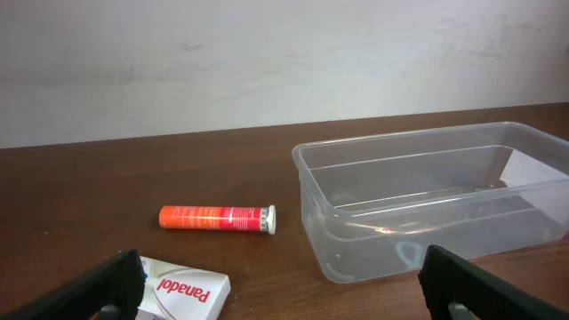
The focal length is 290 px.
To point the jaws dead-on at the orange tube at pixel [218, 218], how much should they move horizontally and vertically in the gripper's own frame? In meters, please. 0.079 meters left / 0.139 meters down.
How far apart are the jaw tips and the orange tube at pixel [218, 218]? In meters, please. ~0.261 meters.
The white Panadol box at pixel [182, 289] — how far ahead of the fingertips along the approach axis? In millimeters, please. ~105 millimeters.
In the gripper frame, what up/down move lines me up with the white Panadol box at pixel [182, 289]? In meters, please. 0.139 meters down.
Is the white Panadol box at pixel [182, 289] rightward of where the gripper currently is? No.
